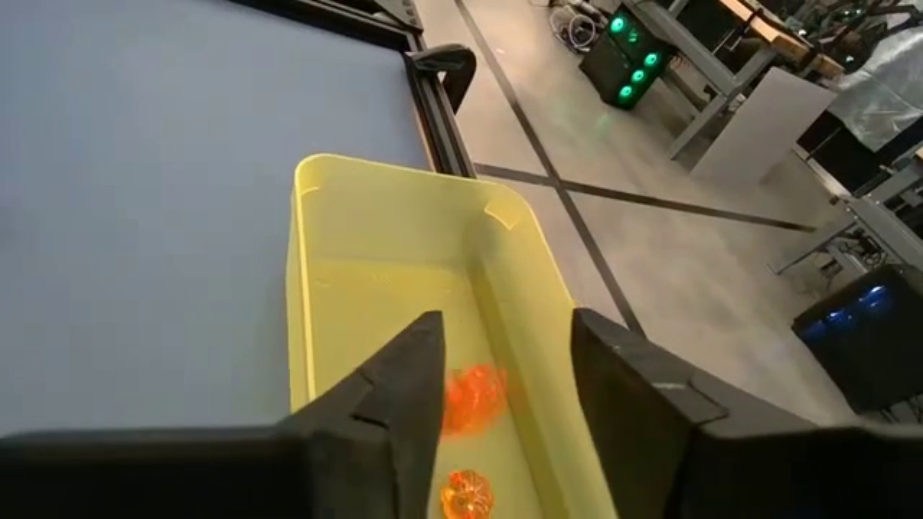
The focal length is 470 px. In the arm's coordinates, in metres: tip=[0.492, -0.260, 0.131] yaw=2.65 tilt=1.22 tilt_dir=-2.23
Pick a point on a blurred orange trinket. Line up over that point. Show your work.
Blurred orange trinket: at (475, 392)
Where the gripper would land: (348, 512)
Gap right in the image ≈ 0.053 m
Gap up in the image ≈ 0.064 m
Image right, in the arm's axes = (cos(yaw), sin(yaw)) = (cos(2.65), sin(2.65)) = (-0.882, 0.472)
Image up, in the arm's axes = (-sin(yaw), cos(yaw)) = (-0.472, -0.882)
Move = gap right × image right + gap up × image up = 0.053 × (-0.882, 0.472) + 0.064 × (-0.472, -0.882) = (-0.077, -0.031) m
Goal = tip + move = (0.492, -0.260) + (-0.077, -0.031) = (0.415, -0.291) m
Distance to move = √((-0.077)² + (-0.031)²) = 0.083 m
Lined up to begin with (within 0.02 m)? 0.083 ≥ 0.02, so no
